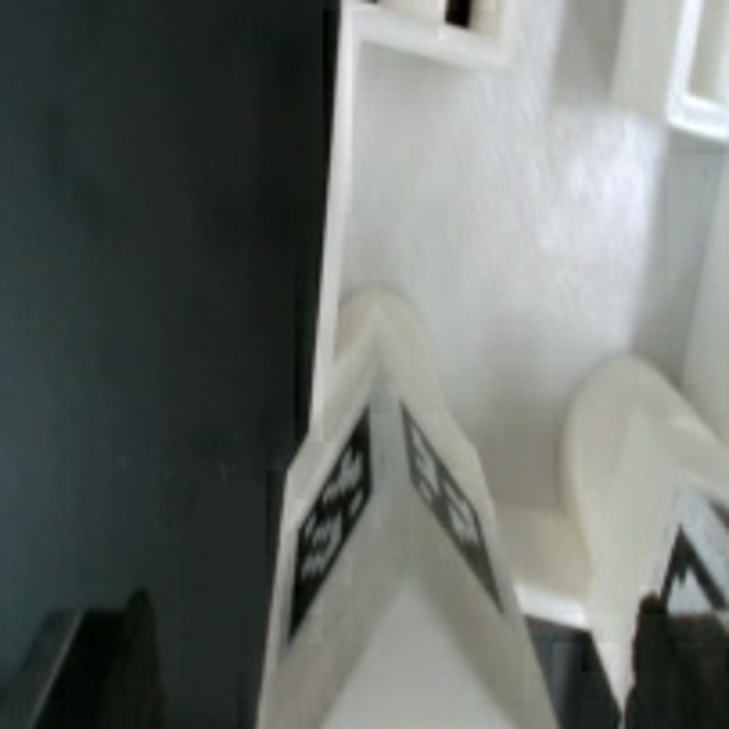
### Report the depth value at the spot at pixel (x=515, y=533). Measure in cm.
roughly 15.2 centimeters

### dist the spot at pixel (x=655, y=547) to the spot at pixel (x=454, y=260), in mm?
roughly 59 millimeters

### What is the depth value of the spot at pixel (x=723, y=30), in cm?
roughly 13.2 centimeters

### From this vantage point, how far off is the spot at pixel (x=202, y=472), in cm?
roughly 15.8 centimeters

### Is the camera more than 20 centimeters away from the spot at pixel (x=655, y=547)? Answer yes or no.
no

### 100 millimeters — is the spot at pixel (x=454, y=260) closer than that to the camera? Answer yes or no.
no

